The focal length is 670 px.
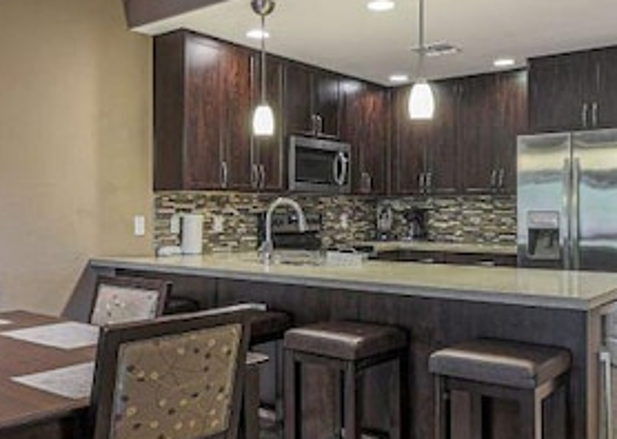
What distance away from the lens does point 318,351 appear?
274 centimetres

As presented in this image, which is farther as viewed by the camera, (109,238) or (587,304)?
(109,238)

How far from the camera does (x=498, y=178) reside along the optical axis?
5.49 m

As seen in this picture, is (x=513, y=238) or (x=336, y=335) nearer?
(x=336, y=335)

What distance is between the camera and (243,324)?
1.77 metres

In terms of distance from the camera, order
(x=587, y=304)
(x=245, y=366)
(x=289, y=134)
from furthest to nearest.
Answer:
1. (x=289, y=134)
2. (x=587, y=304)
3. (x=245, y=366)

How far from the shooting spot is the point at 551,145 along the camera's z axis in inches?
184

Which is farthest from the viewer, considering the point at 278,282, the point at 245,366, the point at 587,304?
the point at 278,282

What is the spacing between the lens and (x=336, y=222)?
6.04m

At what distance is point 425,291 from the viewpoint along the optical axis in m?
2.65

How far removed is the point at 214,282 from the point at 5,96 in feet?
5.05

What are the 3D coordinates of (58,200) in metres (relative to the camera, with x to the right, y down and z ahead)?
(-1.47, -0.11, 3.92)

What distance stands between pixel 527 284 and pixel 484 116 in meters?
3.19

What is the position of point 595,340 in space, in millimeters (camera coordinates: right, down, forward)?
(1080, 453, 2533)

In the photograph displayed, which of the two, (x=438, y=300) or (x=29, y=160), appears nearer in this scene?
(x=438, y=300)

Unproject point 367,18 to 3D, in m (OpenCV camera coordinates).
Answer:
(0.35, -1.21, 4.01)

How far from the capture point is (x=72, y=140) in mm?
3985

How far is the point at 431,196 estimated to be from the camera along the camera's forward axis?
20.0 ft

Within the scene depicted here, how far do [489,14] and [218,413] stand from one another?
3.04 m

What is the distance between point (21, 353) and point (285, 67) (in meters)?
3.42

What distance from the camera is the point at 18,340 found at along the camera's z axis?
2.31 m

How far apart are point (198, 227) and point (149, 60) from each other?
3.81 ft

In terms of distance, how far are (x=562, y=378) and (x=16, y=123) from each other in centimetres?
306
